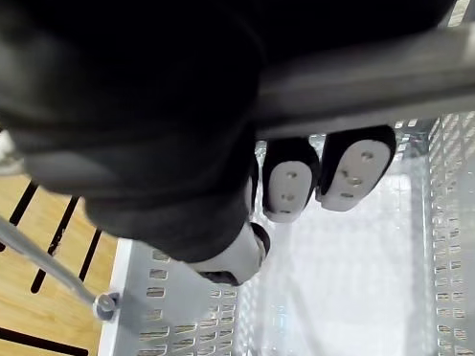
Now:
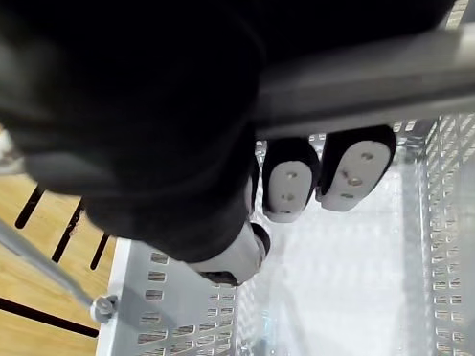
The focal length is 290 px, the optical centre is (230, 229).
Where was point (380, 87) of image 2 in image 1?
on the gripper
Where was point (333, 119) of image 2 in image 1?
on the gripper
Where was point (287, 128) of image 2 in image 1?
on the gripper
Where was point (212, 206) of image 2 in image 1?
on the gripper
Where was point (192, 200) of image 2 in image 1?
on the gripper
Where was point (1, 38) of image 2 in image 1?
on the gripper
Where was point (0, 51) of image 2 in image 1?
on the gripper
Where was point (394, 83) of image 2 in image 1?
on the gripper
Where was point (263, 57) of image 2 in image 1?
on the gripper
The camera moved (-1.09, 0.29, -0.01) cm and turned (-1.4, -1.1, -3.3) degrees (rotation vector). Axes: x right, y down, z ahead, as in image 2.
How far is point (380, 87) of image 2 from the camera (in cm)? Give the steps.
In image 1: it moves with the camera, so can't triangulate
Depth ≈ 5.4 cm
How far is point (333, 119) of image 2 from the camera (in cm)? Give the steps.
In image 1: it moves with the camera, so can't triangulate
Depth ≈ 6.0 cm
